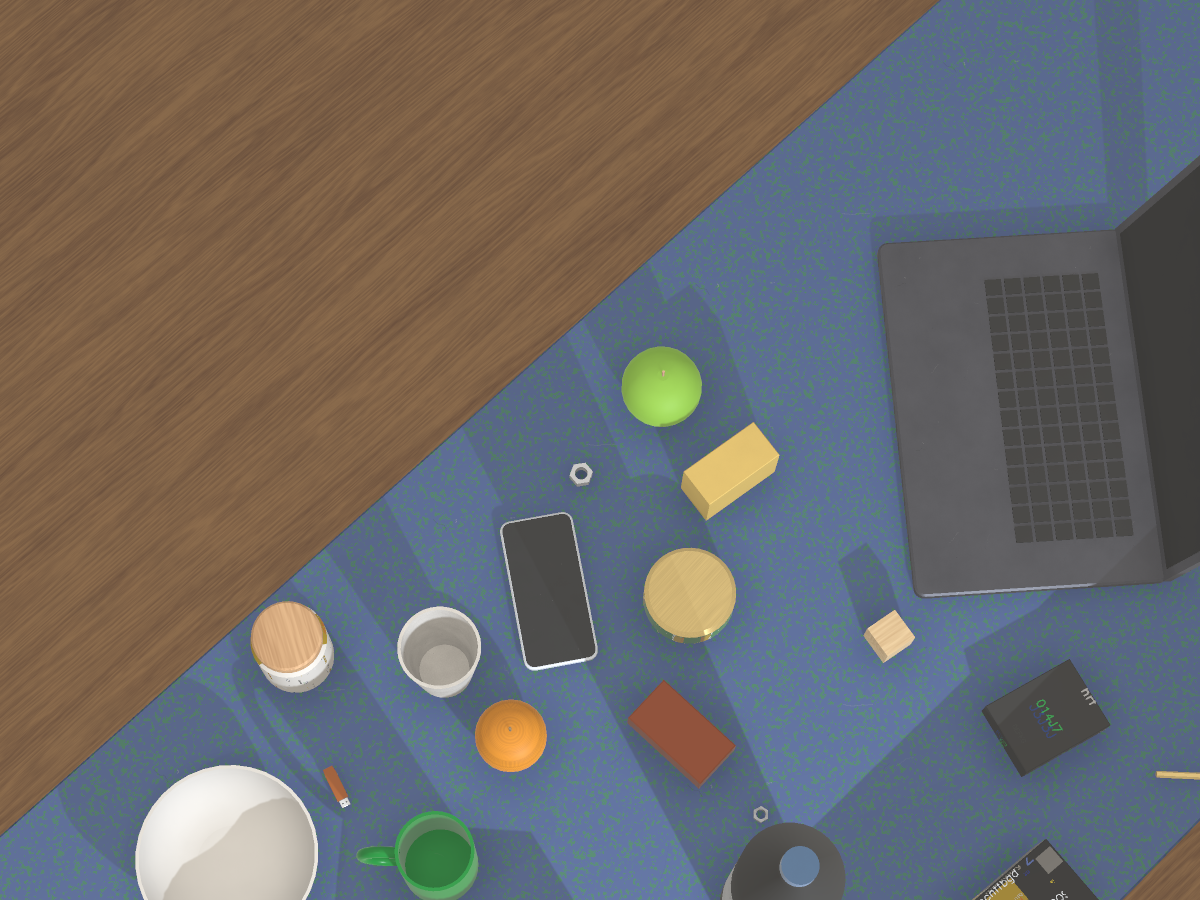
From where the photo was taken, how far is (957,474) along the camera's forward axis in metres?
2.29

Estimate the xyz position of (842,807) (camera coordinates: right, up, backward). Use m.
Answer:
(0.221, -0.326, -2.214)

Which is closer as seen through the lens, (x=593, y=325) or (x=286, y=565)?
(x=593, y=325)

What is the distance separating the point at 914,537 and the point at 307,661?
578mm

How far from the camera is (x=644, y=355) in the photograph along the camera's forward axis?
7.452ft

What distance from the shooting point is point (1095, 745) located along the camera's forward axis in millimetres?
2233

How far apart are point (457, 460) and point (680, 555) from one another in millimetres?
235

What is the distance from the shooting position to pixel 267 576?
3040mm

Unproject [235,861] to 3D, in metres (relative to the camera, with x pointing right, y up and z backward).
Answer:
(-0.329, -0.371, -2.188)

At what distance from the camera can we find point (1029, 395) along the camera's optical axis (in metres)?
2.31

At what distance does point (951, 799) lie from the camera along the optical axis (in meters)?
2.22

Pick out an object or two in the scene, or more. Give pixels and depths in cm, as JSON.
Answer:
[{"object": "cup", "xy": [439, 650], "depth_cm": 224.6}, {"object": "box", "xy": [1045, 717], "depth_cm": 221.2}]

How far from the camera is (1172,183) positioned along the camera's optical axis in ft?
7.38

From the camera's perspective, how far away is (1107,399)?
91.13 inches

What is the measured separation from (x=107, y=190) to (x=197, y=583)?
1.797 feet

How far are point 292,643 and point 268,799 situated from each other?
15.2 cm

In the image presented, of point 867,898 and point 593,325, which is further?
point 593,325

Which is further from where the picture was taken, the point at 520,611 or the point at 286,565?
the point at 286,565
